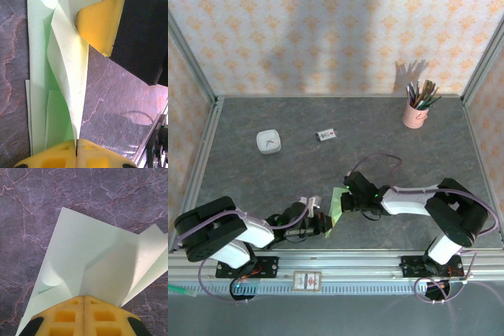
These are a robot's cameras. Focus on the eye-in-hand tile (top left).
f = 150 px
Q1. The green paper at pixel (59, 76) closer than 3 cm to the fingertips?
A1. nope

